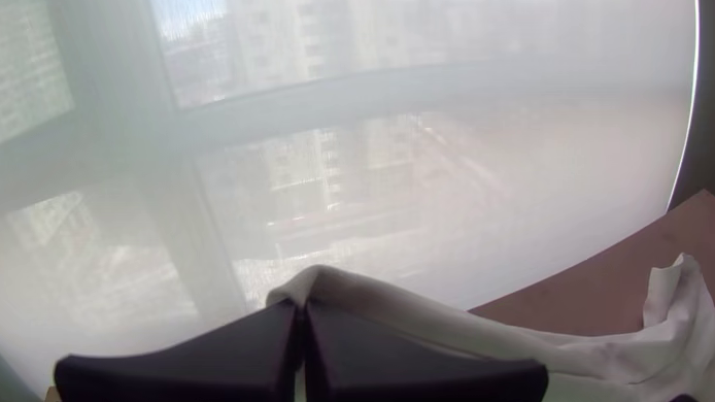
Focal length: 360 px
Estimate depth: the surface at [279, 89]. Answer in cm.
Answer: Close to 41 cm.
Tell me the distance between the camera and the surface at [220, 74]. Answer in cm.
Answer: 38 cm.
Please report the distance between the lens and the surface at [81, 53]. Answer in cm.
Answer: Looks like 31 cm.
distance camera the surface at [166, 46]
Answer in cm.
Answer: The depth is 34 cm.
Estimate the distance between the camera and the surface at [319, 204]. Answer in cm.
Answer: 51 cm from the camera.
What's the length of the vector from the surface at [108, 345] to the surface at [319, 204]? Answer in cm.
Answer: approx 50 cm
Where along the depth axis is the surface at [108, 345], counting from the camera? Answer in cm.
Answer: Close to 52 cm.
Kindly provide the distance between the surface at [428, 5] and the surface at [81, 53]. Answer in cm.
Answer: Estimated: 44 cm.
